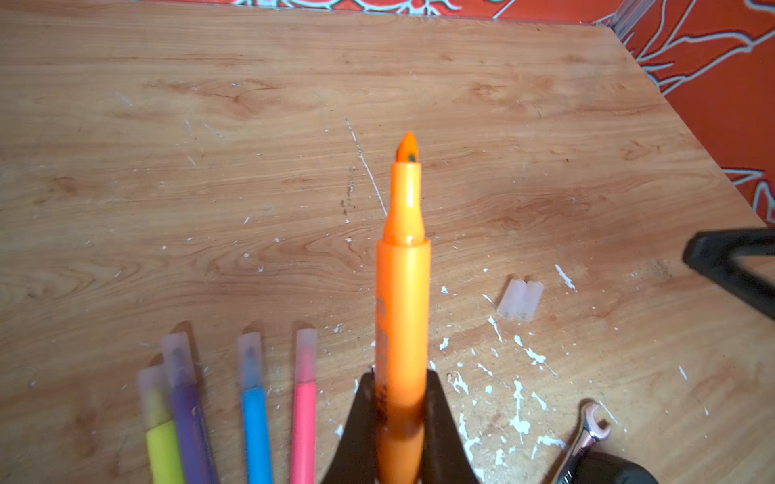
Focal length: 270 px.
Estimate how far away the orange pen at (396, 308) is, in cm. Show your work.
Actual size ~ 1.4 cm
Edge pixels: (375, 308), (428, 308)
Size in pixels = 428 - 375 = 53 px
Depth = focal length * actual size / size in pixels = 270 * 1.4 / 53 = 7.1 cm
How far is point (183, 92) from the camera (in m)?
0.288
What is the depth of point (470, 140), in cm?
34.3
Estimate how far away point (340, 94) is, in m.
0.331
